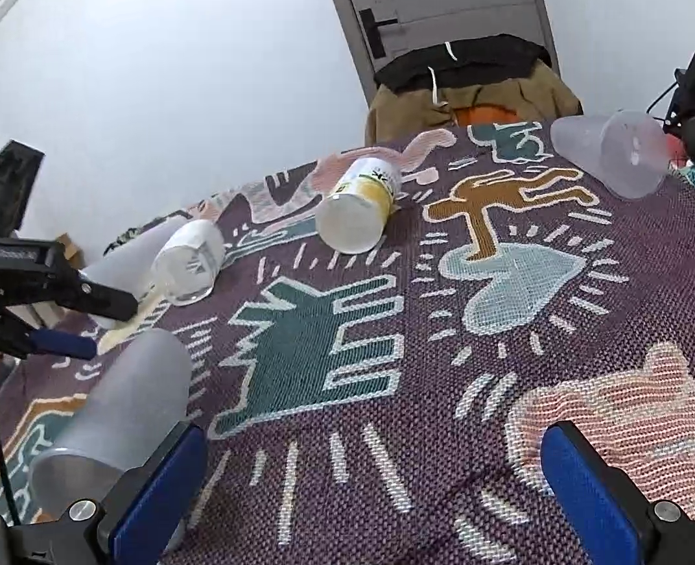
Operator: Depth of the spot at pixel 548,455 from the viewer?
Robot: ~9.5 cm
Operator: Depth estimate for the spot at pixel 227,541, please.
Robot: ~16.0 cm
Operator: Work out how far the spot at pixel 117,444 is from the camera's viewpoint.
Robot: ~14.7 cm
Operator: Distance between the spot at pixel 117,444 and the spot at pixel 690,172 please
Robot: ~48.3 cm
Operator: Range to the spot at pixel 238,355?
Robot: ~29.3 cm
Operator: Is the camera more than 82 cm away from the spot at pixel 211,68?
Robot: Yes
